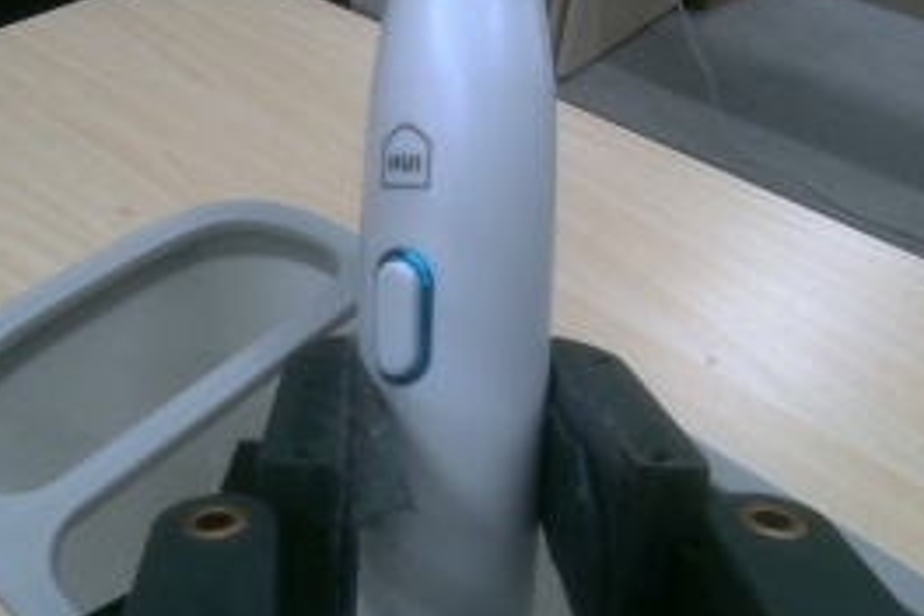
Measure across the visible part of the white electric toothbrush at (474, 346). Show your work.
Actual size ≈ 2.3 cm
Opposite edges: (357, 343), (546, 349)
Size in pixels = √((546 - 357)² + (349 - 343)²) = 189 px
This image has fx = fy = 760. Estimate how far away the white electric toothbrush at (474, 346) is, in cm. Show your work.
Depth = focal length × actual size / size in pixels = 760 × 2.3 / 189 = 9.2 cm
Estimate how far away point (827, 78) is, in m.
1.781
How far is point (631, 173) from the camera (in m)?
0.344
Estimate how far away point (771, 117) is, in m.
1.659
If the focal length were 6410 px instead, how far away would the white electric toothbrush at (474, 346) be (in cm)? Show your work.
Depth = focal length × actual size / size in pixels = 6410 × 2.3 / 189 = 78.0 cm
